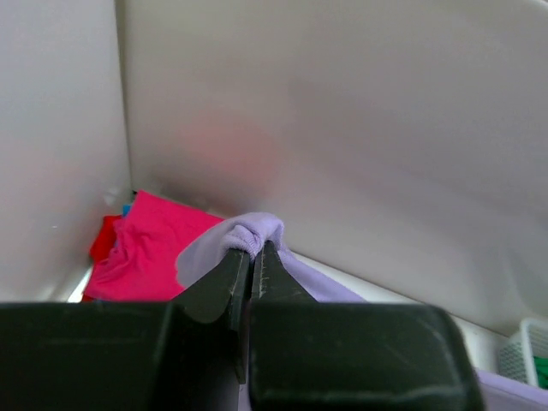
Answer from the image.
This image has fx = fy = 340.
Quick check: how far is pixel (116, 85) from pixel (110, 354) in inches? -> 20.4 inches.
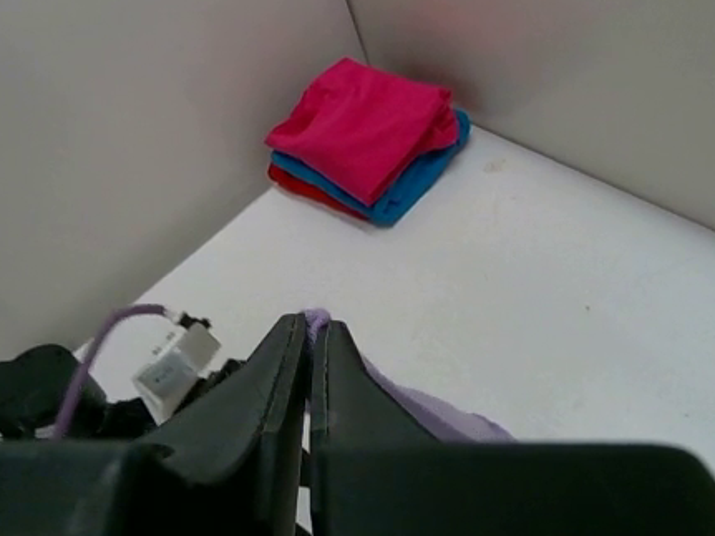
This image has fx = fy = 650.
Quick check: how far is pixel (398, 166) from pixel (213, 198) in inches? -> 12.8 inches.
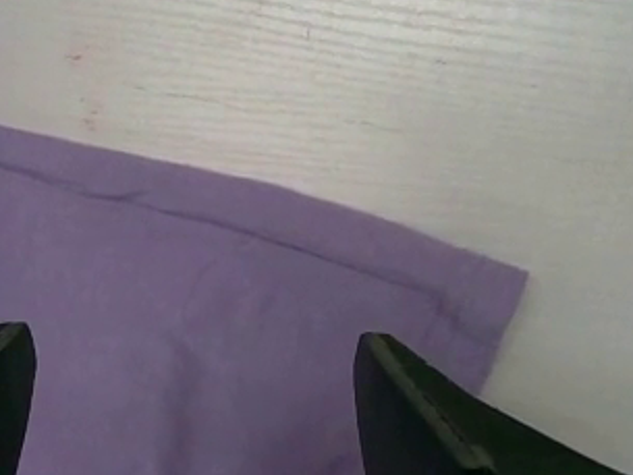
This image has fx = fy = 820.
Quick check: how far is pixel (451, 220) from pixel (528, 324) in inches? -> 1.5 inches.
